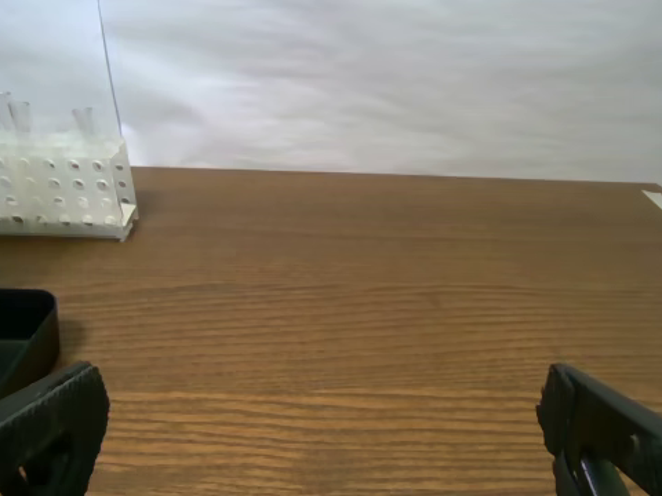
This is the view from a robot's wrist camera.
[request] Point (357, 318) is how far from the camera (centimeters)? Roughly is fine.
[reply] 37
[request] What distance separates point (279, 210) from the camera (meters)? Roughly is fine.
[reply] 0.52
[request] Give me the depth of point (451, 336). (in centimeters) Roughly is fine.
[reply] 36
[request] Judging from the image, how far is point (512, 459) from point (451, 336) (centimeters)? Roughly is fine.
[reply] 11
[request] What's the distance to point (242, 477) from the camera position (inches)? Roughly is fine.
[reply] 10
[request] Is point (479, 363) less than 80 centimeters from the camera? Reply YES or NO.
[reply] YES
